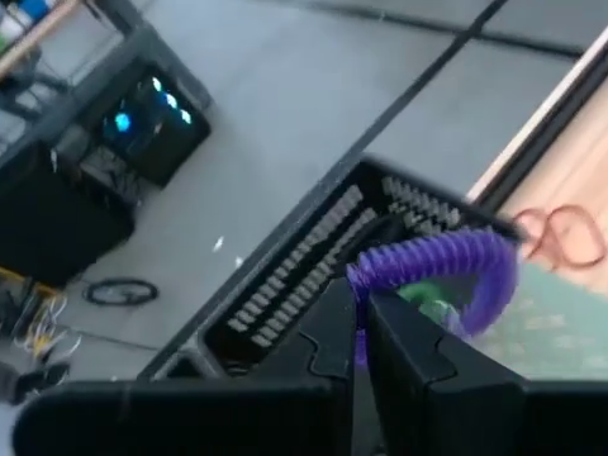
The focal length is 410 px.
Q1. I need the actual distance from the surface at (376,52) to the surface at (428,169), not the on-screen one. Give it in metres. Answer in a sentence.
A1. The distance of the surface at (376,52) from the surface at (428,169) is about 0.87 metres.

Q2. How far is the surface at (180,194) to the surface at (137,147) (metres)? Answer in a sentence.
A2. The surface at (137,147) lies at a distance from the surface at (180,194) of about 0.33 metres.

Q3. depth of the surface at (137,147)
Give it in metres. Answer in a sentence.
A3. Relative to the camera, the surface at (137,147) sits at a depth of 2.20 metres.

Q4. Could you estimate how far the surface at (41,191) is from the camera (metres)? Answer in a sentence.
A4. Measured from the camera, the surface at (41,191) is 1.84 metres away.

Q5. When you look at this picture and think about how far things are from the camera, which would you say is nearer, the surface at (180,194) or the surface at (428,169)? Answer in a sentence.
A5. Comparing the surface at (180,194) and the surface at (428,169), the smaller distance from the camera belongs to the surface at (428,169).

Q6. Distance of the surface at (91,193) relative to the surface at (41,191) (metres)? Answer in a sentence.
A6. The vector from the surface at (41,191) to the surface at (91,193) has a length of 0.25 metres.

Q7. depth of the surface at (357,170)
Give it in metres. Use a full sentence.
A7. The distance between the camera and the surface at (357,170) comes out to 0.26 metres.

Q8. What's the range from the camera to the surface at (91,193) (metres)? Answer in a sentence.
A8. The surface at (91,193) appears at a camera distance of 2.06 metres.

